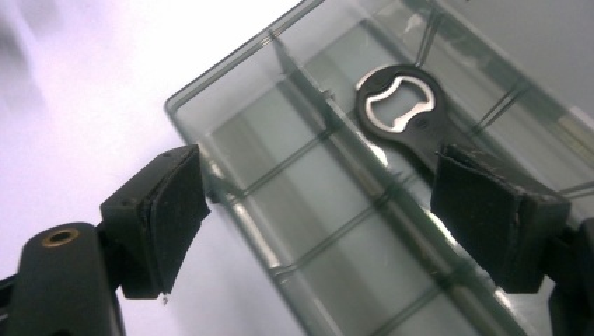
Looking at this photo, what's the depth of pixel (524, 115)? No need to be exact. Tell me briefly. The image puts pixel (524, 115) at a depth of 6 inches.
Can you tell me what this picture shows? Two black gripper fingers are over a clear divided tray on a white surface, with a black and silver bottle opener lying in the tray.
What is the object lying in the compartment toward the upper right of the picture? A black bottle opener
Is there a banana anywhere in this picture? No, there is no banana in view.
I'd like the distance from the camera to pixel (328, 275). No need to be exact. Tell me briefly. The distance between the lens and pixel (328, 275) is 6 inches.
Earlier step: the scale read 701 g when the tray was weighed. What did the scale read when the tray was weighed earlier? 701 g
